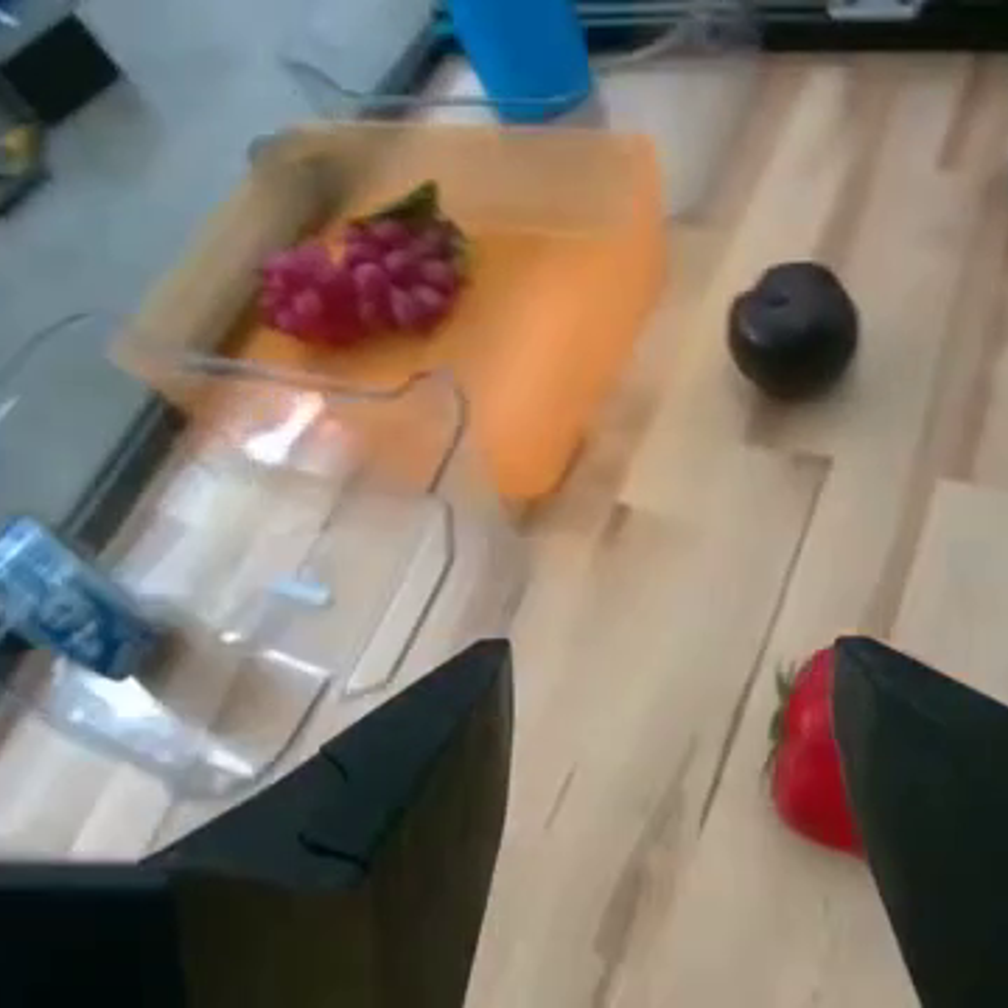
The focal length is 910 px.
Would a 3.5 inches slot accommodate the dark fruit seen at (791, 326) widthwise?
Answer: yes
